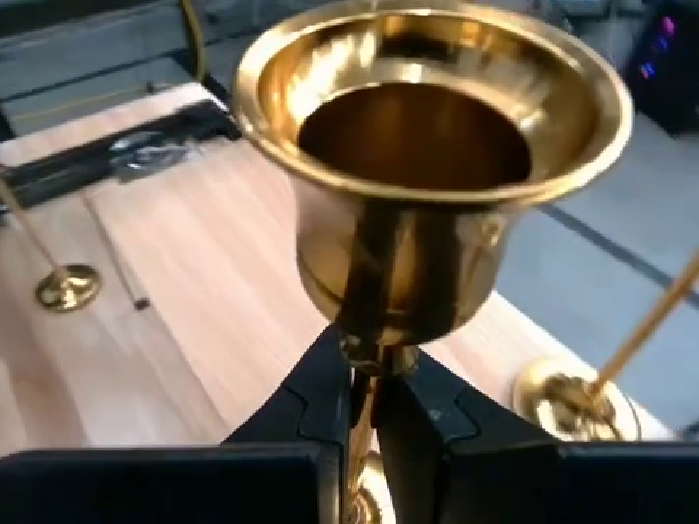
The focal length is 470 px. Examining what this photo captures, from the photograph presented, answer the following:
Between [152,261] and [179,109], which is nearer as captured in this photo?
[152,261]

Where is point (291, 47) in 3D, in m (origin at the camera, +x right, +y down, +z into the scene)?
(-0.009, -0.034, 0.075)

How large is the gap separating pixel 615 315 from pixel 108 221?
1.488 m

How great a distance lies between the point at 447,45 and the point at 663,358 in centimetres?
156.1

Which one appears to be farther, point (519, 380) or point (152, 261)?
point (152, 261)

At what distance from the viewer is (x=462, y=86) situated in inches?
3.26

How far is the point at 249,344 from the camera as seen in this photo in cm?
29.7

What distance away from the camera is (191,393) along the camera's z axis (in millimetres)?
430

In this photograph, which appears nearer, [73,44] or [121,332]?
[121,332]

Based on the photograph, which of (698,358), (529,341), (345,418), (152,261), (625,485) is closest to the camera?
(625,485)

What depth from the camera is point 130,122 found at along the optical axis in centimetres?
72.9

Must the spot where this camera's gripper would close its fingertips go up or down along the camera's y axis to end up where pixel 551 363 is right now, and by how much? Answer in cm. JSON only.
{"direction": "down", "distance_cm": 4.1}

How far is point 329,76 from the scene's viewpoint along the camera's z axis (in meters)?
0.081

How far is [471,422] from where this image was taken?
0.064 metres

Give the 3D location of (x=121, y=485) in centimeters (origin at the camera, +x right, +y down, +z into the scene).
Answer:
(-1.7, 1.7, 3.4)

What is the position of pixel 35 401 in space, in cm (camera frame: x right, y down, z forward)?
(-29.0, 12.9, 41.6)

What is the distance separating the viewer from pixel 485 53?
0.080m

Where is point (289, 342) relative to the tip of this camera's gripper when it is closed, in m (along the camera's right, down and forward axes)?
(-0.043, 0.032, 0.188)

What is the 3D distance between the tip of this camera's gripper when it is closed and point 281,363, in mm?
189

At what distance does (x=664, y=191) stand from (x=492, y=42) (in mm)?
2176

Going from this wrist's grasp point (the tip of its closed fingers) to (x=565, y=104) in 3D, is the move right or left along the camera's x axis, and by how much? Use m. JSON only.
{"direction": "right", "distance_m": 0.029}

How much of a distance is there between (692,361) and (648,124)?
1.321 meters

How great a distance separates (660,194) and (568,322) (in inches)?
32.33

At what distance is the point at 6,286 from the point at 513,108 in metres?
0.596

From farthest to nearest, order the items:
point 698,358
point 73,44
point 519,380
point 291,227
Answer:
1. point 73,44
2. point 698,358
3. point 291,227
4. point 519,380

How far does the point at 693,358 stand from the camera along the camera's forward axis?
4.452 feet

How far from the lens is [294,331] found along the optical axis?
30.4 cm
